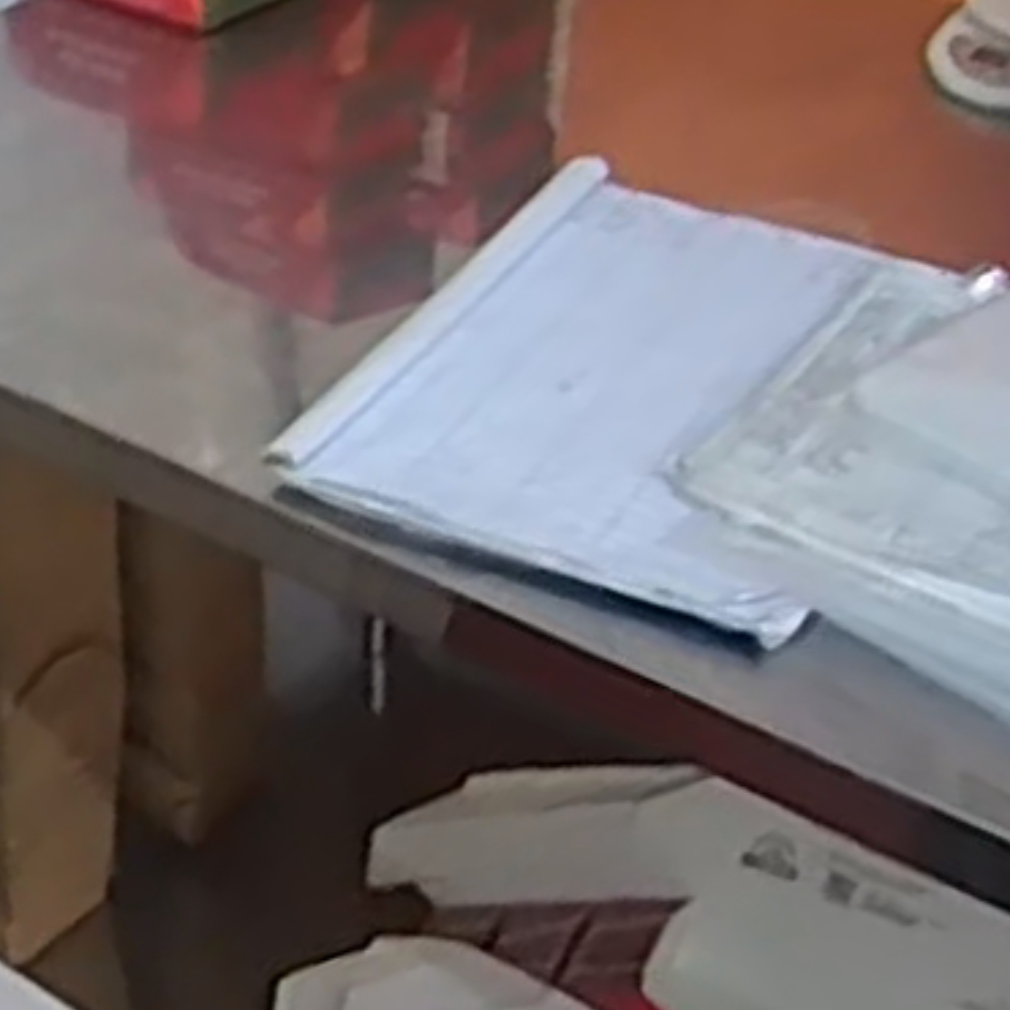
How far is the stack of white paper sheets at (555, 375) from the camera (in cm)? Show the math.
Edge pixels: (271, 448), (805, 620)
True size ≈ 23.3 cm
Size in pixels = √((805 − 271)² + (620 − 448)²) = 561 px
Focal length ≈ 1910 px
Depth = focal length × true size ÷ size in pixels = 1910 × 23.3 ÷ 561 = 79.3 cm
